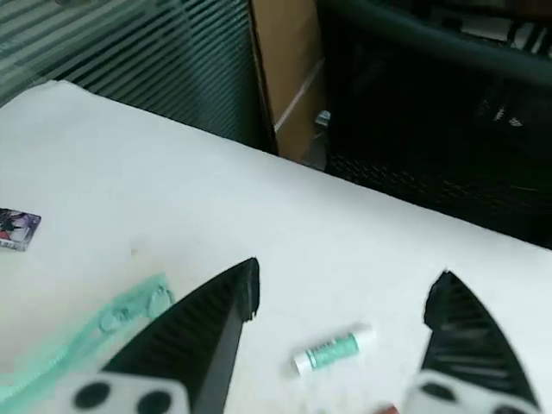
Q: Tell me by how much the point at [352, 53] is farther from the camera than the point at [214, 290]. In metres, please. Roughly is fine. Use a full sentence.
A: Along the viewing axis, the point at [352, 53] lies beyond the point at [214, 290] by 0.39 m.
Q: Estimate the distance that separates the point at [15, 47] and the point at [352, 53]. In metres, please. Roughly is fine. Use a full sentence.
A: The point at [15, 47] and the point at [352, 53] sit about 0.56 m from each other.
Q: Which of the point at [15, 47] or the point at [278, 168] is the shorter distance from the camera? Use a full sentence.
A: Measured from the camera, the closer of the point at [15, 47] and the point at [278, 168] is the point at [278, 168].
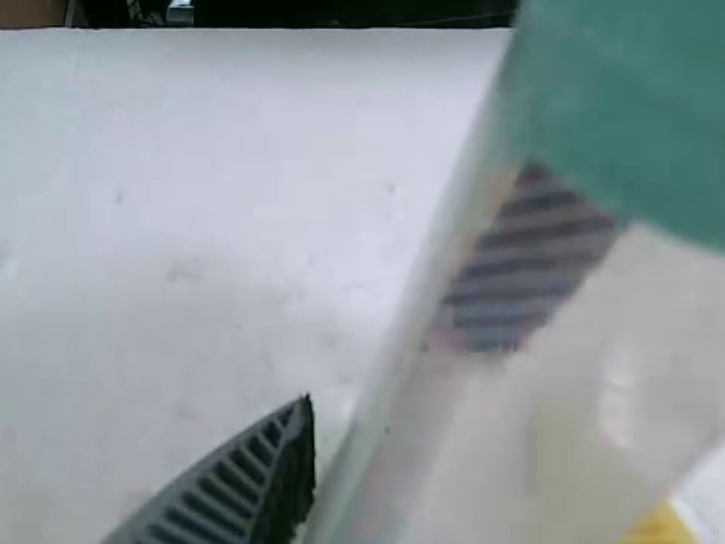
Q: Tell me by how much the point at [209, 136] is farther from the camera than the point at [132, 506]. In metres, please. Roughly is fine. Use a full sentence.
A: Along the viewing axis, the point at [209, 136] lies beyond the point at [132, 506] by 0.15 m.
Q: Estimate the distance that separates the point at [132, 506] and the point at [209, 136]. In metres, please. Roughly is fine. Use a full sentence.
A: The point at [132, 506] and the point at [209, 136] sit about 0.22 m from each other.
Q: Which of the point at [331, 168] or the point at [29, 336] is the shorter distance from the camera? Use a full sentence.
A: Measured from the camera, the closer of the point at [331, 168] and the point at [29, 336] is the point at [29, 336].
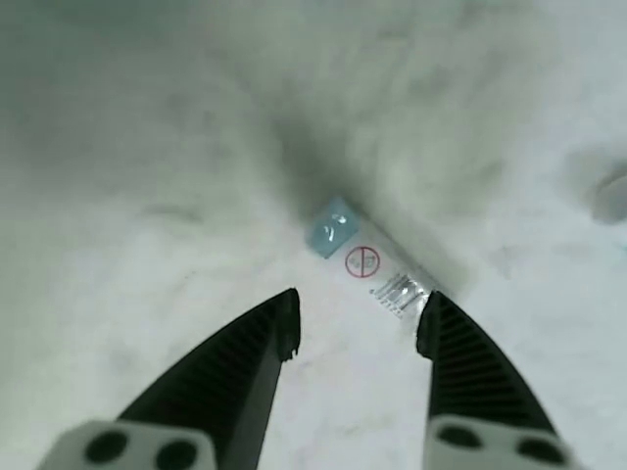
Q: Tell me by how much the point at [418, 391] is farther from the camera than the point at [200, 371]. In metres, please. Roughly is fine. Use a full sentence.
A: Along the viewing axis, the point at [418, 391] lies beyond the point at [200, 371] by 0.08 m.
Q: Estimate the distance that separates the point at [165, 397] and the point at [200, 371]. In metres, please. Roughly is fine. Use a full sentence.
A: The point at [165, 397] and the point at [200, 371] sit about 0.01 m from each other.
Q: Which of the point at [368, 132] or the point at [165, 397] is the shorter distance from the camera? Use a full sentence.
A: Measured from the camera, the closer of the point at [368, 132] and the point at [165, 397] is the point at [165, 397].
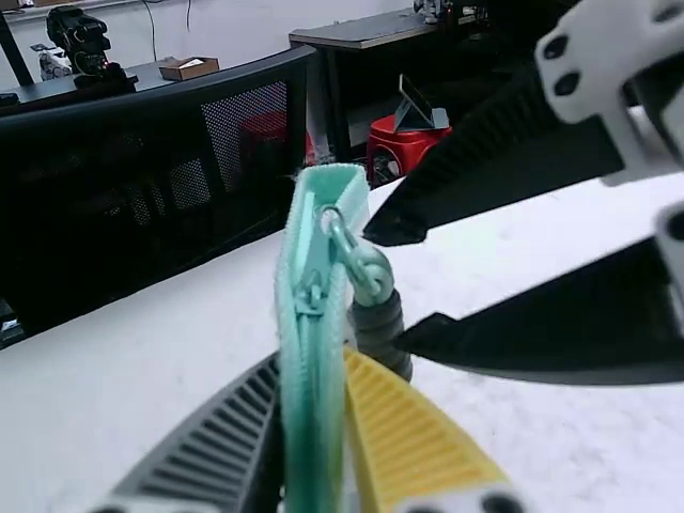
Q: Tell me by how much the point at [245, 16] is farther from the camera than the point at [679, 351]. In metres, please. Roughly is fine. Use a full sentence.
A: Along the viewing axis, the point at [245, 16] lies beyond the point at [679, 351] by 2.31 m.
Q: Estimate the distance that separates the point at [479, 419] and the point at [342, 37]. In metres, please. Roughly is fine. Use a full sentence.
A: The point at [479, 419] and the point at [342, 37] sit about 2.19 m from each other.
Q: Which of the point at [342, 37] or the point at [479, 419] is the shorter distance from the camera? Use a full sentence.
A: Measured from the camera, the closer of the point at [342, 37] and the point at [479, 419] is the point at [479, 419].
